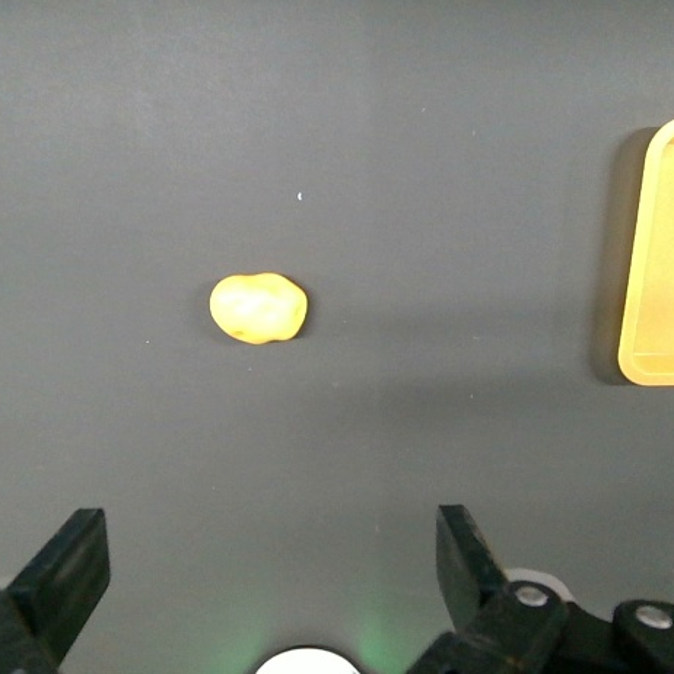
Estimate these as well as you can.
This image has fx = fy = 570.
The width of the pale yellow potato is 6.6 centimetres.
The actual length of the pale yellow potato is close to 9.2 centimetres.
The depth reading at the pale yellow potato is 53.0 centimetres.
